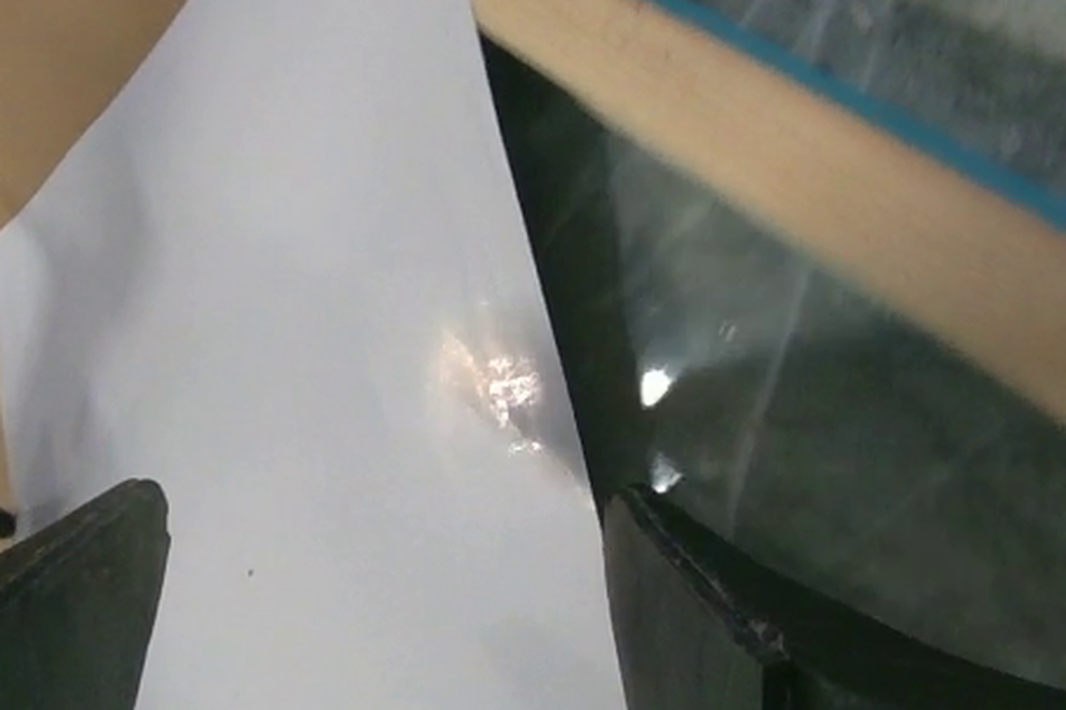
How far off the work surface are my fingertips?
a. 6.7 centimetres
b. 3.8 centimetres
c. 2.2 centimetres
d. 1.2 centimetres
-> b
